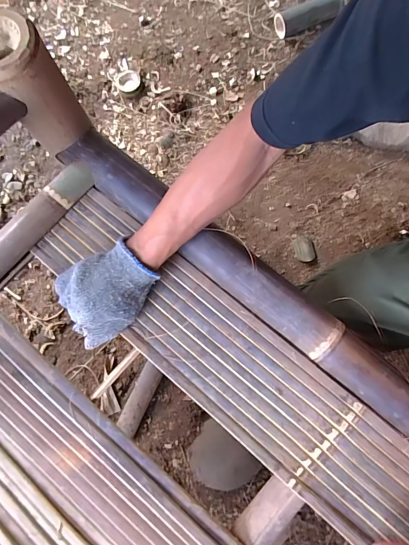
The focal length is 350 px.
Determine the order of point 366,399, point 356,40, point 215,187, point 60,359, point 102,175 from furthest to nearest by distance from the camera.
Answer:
point 60,359 → point 102,175 → point 366,399 → point 215,187 → point 356,40

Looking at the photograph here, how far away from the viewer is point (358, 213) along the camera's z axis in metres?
0.797

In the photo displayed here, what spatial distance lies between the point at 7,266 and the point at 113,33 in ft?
2.433

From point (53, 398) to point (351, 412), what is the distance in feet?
1.242

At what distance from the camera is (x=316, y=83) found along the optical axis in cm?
29.8

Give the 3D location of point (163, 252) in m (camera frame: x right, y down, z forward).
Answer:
(-0.051, -0.025, 0.433)

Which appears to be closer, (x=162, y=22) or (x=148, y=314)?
(x=148, y=314)

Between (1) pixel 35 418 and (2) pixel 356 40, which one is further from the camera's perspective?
(1) pixel 35 418

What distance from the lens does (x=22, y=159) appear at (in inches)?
33.87

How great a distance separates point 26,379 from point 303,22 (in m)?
0.996

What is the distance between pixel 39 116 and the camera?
16.86 inches

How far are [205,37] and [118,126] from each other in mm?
341

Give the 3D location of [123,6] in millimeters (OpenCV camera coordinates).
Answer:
(-219, -718, 905)

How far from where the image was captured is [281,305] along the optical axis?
0.452 m

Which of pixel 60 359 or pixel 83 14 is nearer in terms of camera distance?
pixel 60 359

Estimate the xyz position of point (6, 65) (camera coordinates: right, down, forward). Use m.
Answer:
(-0.203, -0.213, 0.353)

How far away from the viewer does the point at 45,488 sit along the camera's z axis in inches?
17.55

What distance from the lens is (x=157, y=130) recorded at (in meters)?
0.843

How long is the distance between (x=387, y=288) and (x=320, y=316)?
0.388ft

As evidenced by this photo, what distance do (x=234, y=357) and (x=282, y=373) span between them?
0.209ft

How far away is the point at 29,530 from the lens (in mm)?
438

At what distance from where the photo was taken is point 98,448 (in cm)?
44.5

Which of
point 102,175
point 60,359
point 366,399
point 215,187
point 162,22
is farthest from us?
point 162,22
